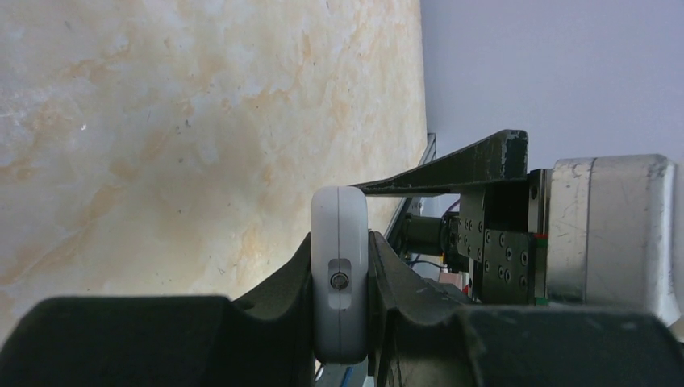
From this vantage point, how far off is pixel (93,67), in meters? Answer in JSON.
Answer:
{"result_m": 0.14}
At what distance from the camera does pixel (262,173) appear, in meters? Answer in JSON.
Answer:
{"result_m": 0.24}
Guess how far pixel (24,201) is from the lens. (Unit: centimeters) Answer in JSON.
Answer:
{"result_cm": 12}
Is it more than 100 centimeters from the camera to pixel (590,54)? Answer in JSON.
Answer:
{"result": false}
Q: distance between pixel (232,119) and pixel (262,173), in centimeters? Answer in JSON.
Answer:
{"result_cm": 4}
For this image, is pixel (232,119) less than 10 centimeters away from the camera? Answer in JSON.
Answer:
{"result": false}
